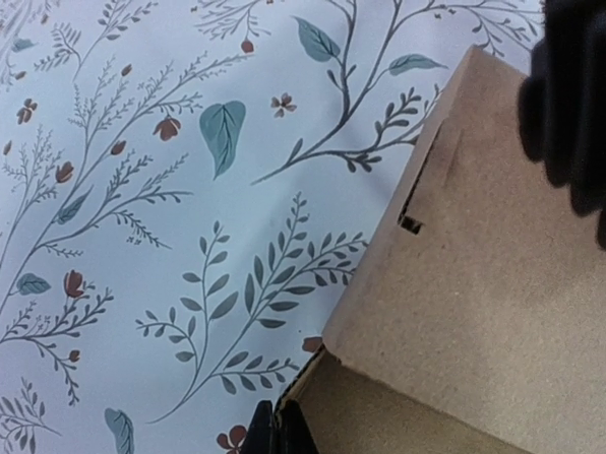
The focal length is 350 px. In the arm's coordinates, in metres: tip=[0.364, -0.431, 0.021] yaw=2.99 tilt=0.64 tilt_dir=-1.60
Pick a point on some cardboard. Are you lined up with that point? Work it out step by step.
Cardboard: pixel (469, 315)
Spot straight below the gripper: (284, 400)
Offset right in the image ≈ 0.043 m
Offset up in the image ≈ 0.031 m
Image right, in the arm's axes = (cos(yaw), sin(yaw)) = (cos(2.99), sin(2.99)) = (-0.989, 0.151)
Image up, in the arm's axes = (-sin(yaw), cos(yaw)) = (-0.151, -0.989)
Move = offset right × image right + offset up × image up = 0.043 × (-0.989, 0.151) + 0.031 × (-0.151, -0.989) = (-0.047, -0.024) m
New position = tip + move = (0.364, -0.431) + (-0.047, -0.024) = (0.317, -0.455) m
Distance to move = √((-0.047)² + (-0.024)²) = 0.053 m
Lined up (within 0.02 m)? 0.053 ≥ 0.02, so no
